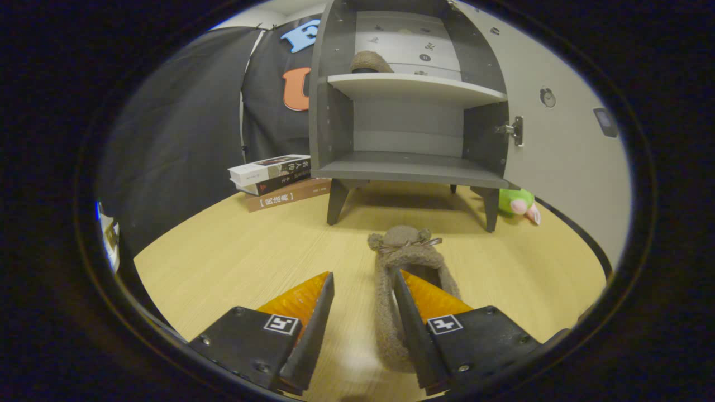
The photo places the grey shoe cabinet located at (x=411, y=167) at a depth of 0.319 metres.
The camera sees pixel (x=358, y=207) at a depth of 0.441 metres.
The grey shoe cabinet located at (x=411, y=167) and the wooden table located at (x=239, y=262) are 0.362 metres apart.
Seen from the camera, the wooden table located at (x=239, y=262) lies at a depth of 0.233 metres.
Comparing how far pixel (x=419, y=180) and pixel (x=263, y=233) are from the camera, the nearer is pixel (x=419, y=180).
The Euclidean distance from pixel (x=419, y=180) to pixel (x=263, y=233) measures 0.316 metres.
In the comparison between pixel (x=480, y=277) and pixel (x=430, y=161), the closer to the camera is pixel (x=480, y=277).
Along the camera's viewing axis, pixel (x=252, y=233) is 0.321 metres out.
